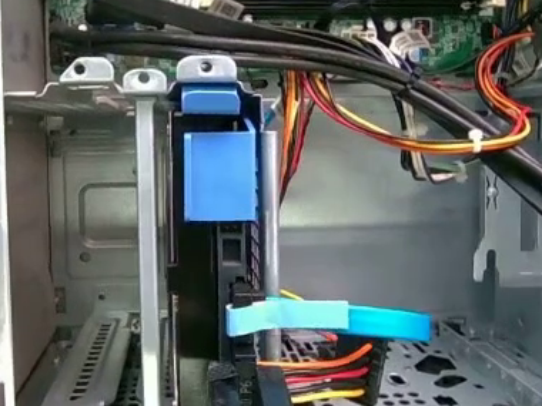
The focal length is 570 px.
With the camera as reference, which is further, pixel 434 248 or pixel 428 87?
pixel 434 248

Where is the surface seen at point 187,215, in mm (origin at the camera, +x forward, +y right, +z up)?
(163, -24, -4)

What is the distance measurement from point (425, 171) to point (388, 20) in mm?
83

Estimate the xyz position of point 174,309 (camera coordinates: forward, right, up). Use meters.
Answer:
(0.171, -0.029, -0.032)

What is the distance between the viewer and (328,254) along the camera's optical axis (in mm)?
337

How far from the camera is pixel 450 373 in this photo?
29.1 cm

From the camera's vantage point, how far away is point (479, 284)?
13.86 inches

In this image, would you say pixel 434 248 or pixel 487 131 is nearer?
pixel 487 131

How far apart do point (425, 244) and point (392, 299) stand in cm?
3.8

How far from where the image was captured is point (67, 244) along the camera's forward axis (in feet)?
1.012

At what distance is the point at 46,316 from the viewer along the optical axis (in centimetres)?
27.8

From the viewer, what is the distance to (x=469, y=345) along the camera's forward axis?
306mm

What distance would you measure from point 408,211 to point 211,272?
19.8cm

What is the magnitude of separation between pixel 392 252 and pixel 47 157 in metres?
0.206

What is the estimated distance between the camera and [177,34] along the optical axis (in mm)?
228

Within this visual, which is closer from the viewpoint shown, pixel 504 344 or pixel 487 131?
pixel 487 131

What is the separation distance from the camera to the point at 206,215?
0.164m

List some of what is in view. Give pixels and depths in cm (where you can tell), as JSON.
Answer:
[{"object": "disk", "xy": [220, 174], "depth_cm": 16.4}, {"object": "metal drive cage", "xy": [87, 79], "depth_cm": 15.4}, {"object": "blue flat cable", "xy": [327, 318]}]
